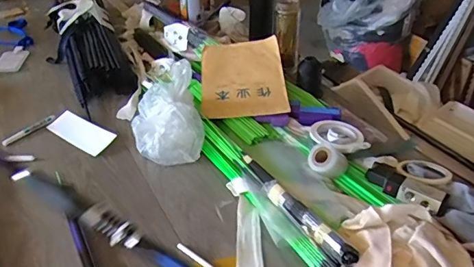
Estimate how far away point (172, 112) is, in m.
0.841
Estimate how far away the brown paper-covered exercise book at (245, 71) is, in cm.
98.9
